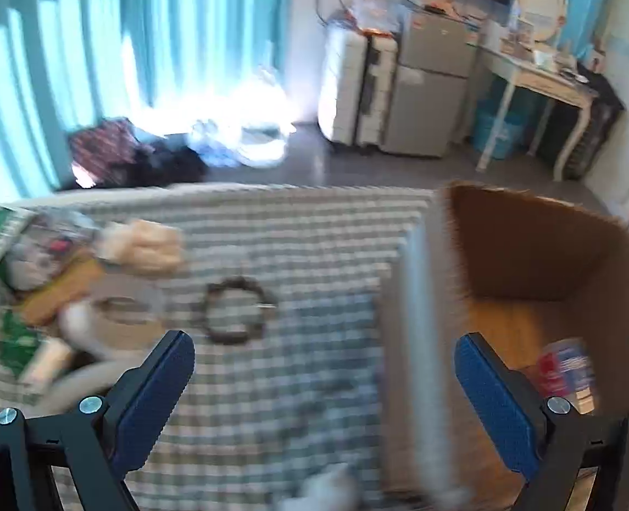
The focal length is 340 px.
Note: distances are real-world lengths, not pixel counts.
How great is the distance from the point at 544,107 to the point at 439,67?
102.2 centimetres

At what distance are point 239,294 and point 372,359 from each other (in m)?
0.156

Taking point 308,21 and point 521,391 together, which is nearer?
point 521,391

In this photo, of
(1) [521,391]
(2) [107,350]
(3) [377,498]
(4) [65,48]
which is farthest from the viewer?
(4) [65,48]

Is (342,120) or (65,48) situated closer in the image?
(65,48)

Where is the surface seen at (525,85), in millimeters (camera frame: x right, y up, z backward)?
(1083, 861, -1333)

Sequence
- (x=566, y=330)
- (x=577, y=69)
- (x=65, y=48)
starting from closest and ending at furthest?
(x=566, y=330), (x=65, y=48), (x=577, y=69)

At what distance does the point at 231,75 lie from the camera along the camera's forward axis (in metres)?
1.730

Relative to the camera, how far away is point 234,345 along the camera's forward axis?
324 millimetres

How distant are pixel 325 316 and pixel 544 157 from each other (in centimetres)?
237.2

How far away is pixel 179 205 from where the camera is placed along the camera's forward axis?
0.418 meters

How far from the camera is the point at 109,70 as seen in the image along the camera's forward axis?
131.9 centimetres

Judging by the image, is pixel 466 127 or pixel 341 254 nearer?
pixel 341 254

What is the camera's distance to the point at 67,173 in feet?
3.792

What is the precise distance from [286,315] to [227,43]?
1.813 metres

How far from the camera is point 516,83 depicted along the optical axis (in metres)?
1.335

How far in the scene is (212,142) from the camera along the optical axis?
1468 mm

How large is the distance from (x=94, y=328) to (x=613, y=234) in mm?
544

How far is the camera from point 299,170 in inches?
61.48

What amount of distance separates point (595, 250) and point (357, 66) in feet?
4.473

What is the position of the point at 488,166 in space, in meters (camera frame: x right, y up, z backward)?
(1.060, 0.532, -1.820)

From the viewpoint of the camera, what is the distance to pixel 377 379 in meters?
0.312

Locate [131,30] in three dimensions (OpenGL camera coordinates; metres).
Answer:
(-1.027, 1.220, -1.360)
